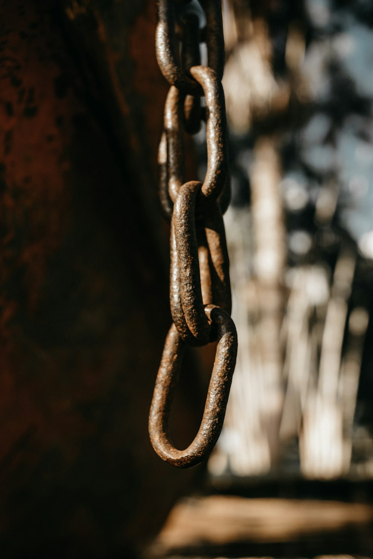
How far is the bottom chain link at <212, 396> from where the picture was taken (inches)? 8.0 in, roughly.
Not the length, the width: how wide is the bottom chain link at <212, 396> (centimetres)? Roughly 2.6 cm.
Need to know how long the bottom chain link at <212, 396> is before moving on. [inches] Maybe 2.3 in.
